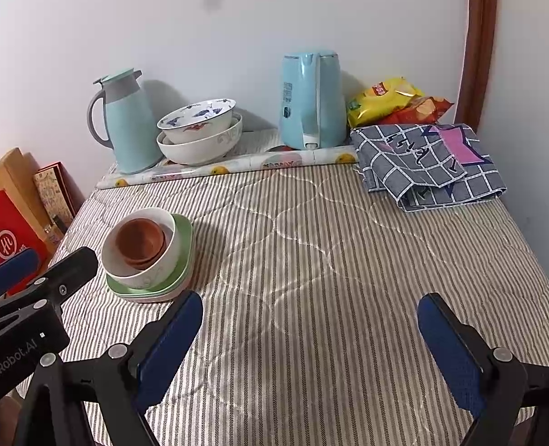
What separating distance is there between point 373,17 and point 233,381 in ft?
2.38

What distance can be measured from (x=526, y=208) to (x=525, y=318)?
32.9cm

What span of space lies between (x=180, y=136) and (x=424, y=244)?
18.94 inches

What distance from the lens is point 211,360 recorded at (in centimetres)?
29.3

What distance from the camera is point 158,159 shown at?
63.3 centimetres

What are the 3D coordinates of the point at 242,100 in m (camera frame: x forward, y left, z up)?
(0.634, 0.085, 0.298)

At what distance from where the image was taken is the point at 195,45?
0.54 metres

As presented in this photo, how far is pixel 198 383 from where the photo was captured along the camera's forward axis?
0.27 meters

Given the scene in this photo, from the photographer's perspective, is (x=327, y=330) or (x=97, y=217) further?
(x=97, y=217)

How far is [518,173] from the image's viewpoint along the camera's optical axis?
0.44 meters

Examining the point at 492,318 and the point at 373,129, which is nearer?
the point at 492,318

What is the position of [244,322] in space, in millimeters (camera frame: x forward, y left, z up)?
(323, 38, -120)

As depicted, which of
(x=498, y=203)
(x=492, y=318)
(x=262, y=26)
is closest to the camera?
(x=492, y=318)

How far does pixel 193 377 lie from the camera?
279 millimetres

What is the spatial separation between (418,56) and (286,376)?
71.4 cm

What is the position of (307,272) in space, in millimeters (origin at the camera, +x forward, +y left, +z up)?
(365, -43, -66)

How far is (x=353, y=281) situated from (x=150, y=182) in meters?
0.47

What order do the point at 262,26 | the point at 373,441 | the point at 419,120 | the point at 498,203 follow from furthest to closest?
the point at 262,26 → the point at 419,120 → the point at 498,203 → the point at 373,441

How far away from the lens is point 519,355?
21.5cm

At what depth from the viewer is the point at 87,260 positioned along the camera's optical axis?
0.440 feet

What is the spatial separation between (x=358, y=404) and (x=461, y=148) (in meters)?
0.47

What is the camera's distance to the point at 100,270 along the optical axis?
1.357 ft
